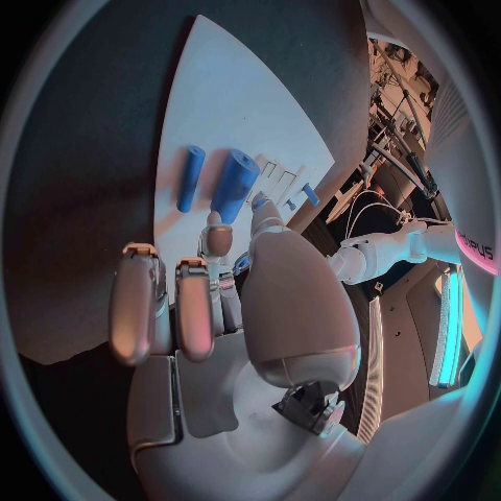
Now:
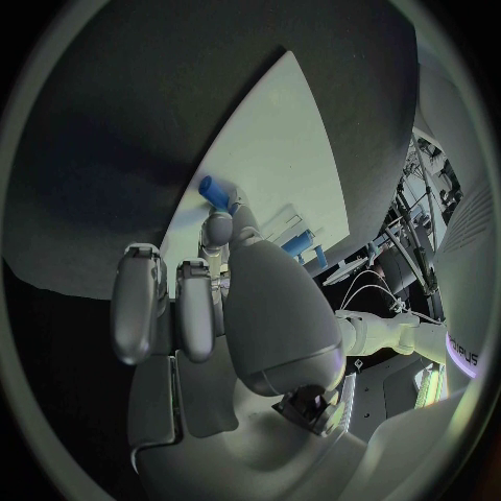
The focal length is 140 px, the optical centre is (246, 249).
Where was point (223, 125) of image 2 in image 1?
[164, 115]
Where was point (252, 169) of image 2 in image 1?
[207, 139]
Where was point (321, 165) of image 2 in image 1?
[277, 102]
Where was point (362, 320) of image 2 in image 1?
[369, 243]
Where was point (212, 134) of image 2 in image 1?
[157, 128]
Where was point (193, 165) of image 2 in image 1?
[152, 165]
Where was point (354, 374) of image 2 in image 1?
[377, 297]
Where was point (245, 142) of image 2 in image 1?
[190, 118]
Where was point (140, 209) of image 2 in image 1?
[122, 230]
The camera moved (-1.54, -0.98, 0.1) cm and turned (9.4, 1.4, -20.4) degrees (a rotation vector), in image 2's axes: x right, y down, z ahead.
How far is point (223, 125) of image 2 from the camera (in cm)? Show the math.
Match in image 1: (164, 115)
Lens distortion: too large to triangulate
Depth by eye ≈ 8.0 cm
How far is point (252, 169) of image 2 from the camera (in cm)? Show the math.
Match in image 1: (207, 139)
Lens distortion: too large to triangulate
Depth by eye ≈ 11.1 cm
